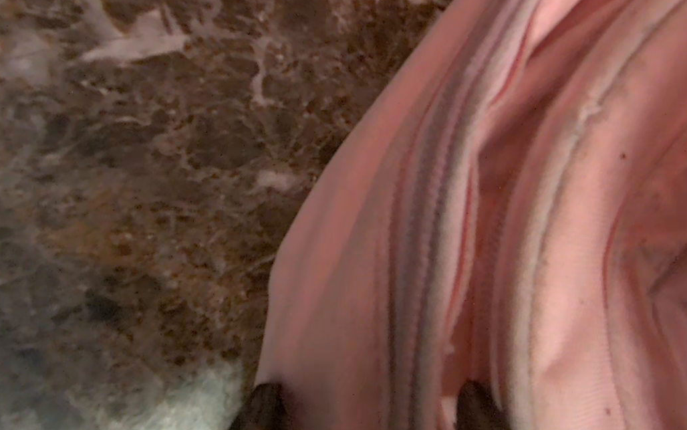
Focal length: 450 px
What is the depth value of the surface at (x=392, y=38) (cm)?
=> around 11.5 cm
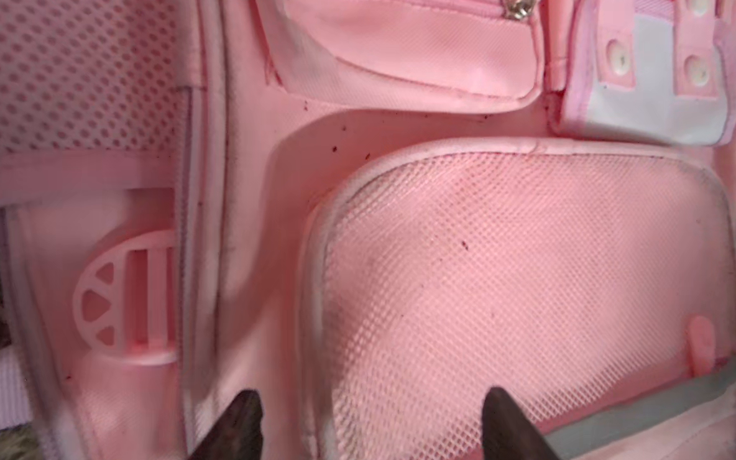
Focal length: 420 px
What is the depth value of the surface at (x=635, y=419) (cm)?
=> around 16.4 cm
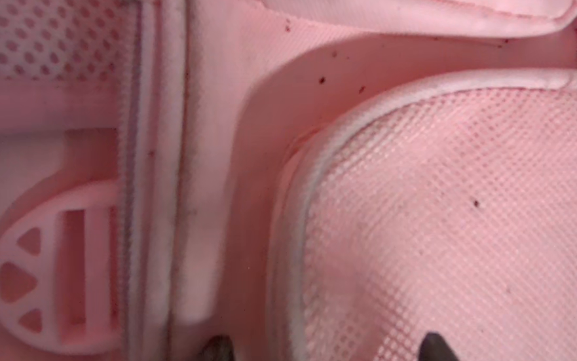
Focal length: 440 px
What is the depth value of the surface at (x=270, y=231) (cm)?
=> around 10.2 cm
